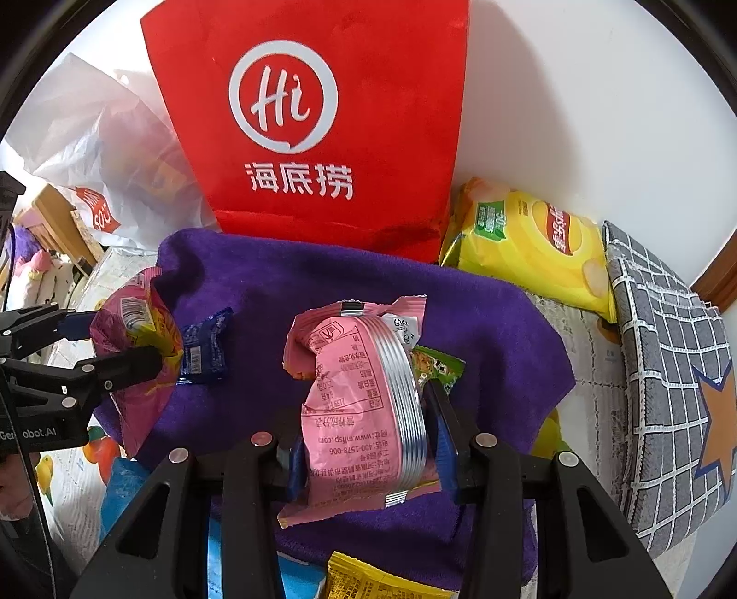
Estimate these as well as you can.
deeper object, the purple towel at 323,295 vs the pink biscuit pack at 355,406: The purple towel.
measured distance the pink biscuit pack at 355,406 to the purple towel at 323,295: 0.155m.
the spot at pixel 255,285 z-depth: 0.238m.
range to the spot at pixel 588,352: 0.195m.
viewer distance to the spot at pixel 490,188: 0.237m.
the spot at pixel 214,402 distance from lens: 0.182m.
